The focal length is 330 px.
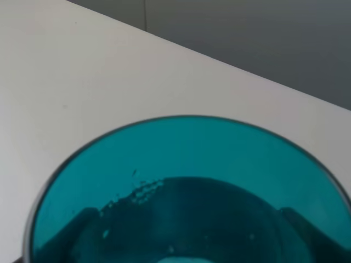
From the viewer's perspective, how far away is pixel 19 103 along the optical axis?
316 millimetres
